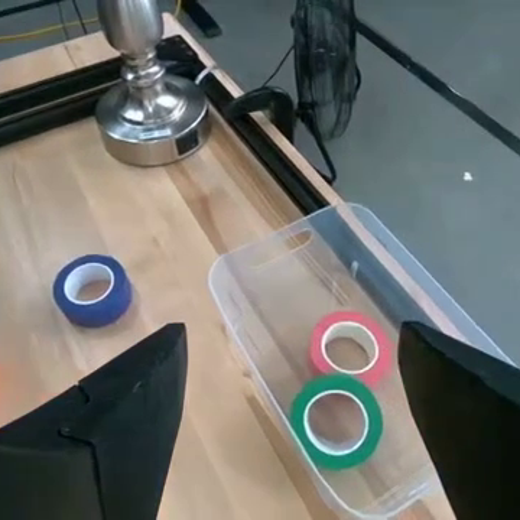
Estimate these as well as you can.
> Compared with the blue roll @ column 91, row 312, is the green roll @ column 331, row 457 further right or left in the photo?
Right.
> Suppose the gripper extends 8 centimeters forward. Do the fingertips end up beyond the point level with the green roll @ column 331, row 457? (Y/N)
N.
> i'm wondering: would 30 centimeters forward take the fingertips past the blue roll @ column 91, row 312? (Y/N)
Y.
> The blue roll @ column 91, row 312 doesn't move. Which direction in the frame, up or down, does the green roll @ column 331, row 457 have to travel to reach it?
Up.
